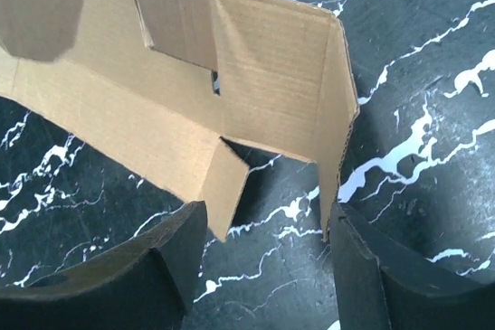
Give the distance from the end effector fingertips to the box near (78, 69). 18.3cm
